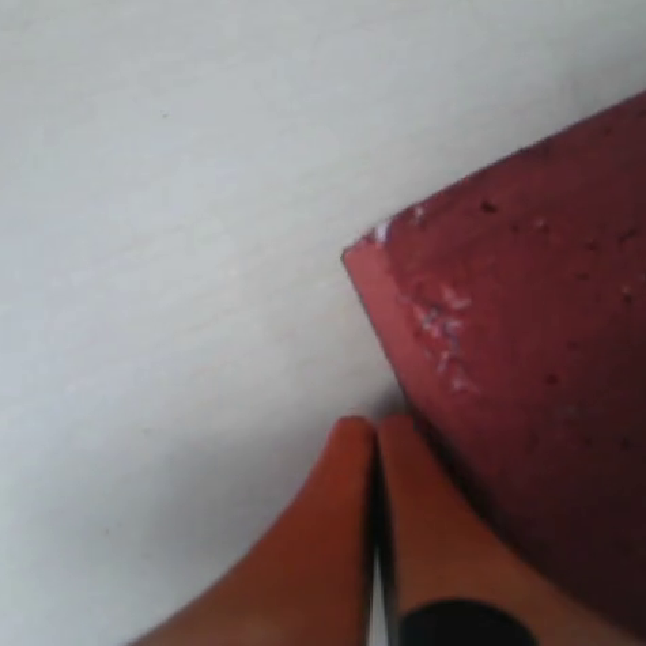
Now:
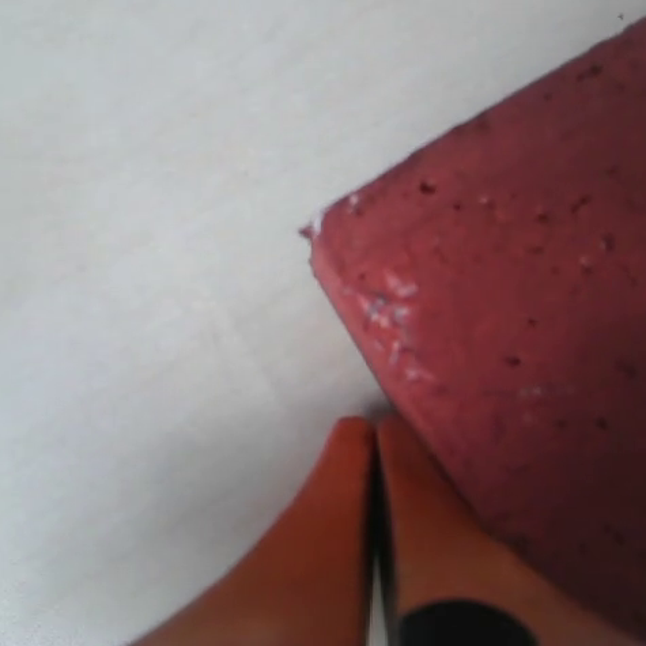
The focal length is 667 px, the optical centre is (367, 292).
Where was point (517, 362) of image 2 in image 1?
moved
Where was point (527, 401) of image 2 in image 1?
moved
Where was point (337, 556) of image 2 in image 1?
on the gripper
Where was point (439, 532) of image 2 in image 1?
on the gripper
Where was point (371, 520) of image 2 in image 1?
on the gripper
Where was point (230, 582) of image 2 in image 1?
on the gripper
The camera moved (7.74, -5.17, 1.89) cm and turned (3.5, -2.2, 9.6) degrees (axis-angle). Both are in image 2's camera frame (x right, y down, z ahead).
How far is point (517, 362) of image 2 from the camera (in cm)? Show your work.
In image 1: it moved, so can't triangulate
Depth by eye ≈ 9.0 cm
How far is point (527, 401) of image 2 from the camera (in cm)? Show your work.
In image 1: it moved, so can't triangulate
Depth by eye ≈ 9.0 cm
